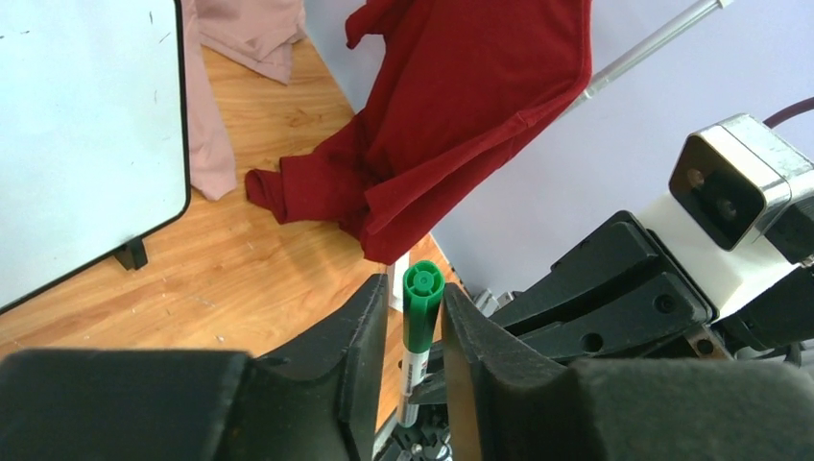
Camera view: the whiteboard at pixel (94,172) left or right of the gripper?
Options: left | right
left
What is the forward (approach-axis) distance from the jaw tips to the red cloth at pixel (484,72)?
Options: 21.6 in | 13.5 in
13.5 in
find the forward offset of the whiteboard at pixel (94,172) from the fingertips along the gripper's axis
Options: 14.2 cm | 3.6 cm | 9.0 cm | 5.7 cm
14.2 cm
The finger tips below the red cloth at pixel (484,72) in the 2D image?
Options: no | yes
yes
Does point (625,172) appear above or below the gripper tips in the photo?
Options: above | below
above
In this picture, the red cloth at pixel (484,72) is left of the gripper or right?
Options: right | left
right
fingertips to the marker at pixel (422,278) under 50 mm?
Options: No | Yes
Yes
